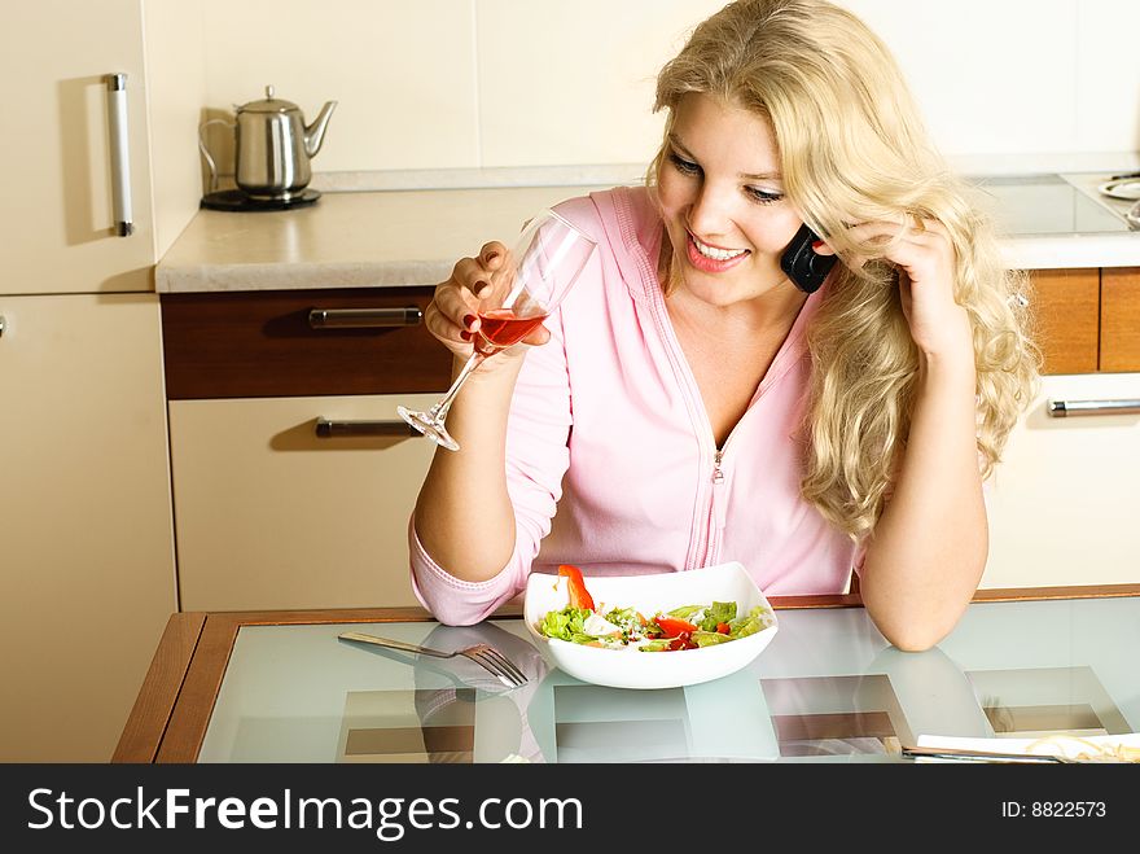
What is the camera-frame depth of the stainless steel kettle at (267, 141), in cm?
264.6
